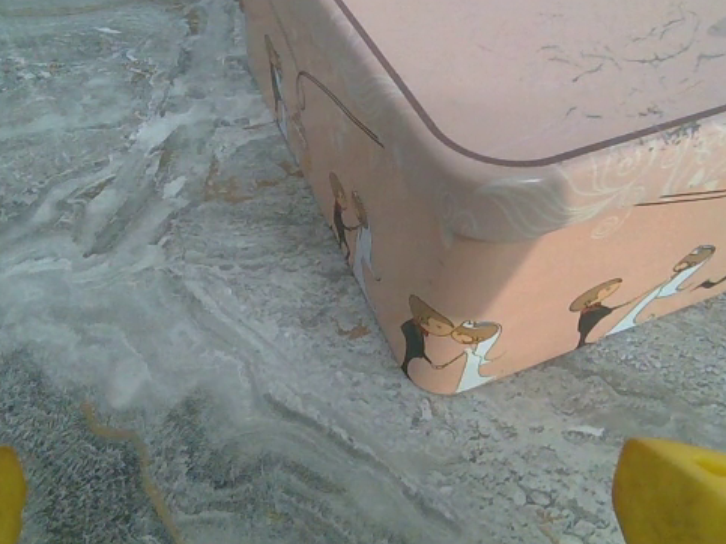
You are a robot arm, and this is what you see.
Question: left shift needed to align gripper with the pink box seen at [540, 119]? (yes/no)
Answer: no

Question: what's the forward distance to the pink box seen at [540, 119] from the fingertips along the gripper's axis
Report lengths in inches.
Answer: About 1.1 in along the axis.

